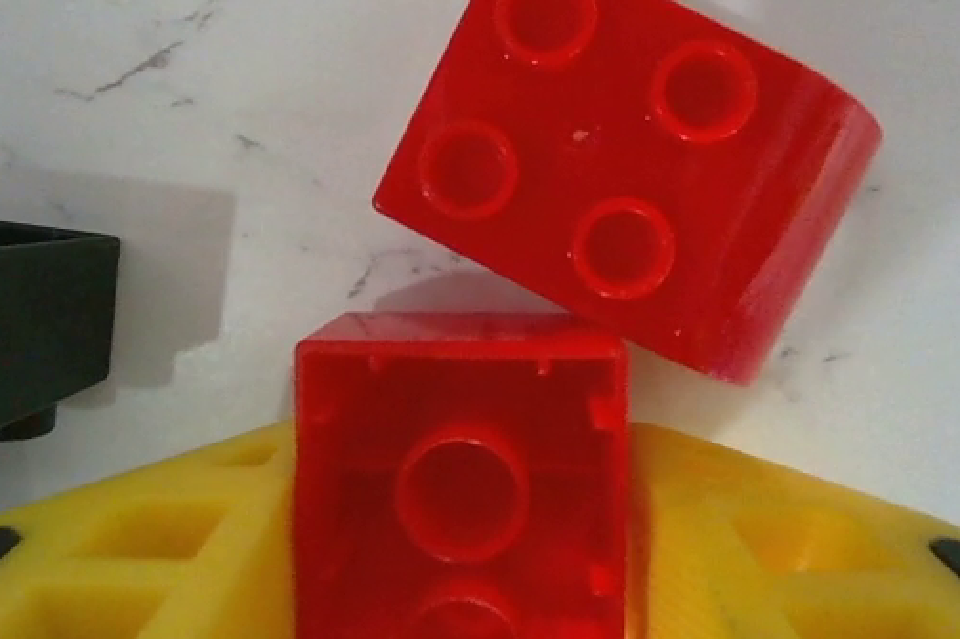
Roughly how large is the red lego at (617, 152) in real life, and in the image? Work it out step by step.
Actual size: about 4.4 cm
Endpoints: (438, 63), (819, 254)
Apparent size = sqrt((819 - 438)^2 + (254 - 63)^2) = 426 px
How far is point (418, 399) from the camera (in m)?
0.071
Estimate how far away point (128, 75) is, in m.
0.096
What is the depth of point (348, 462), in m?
0.071
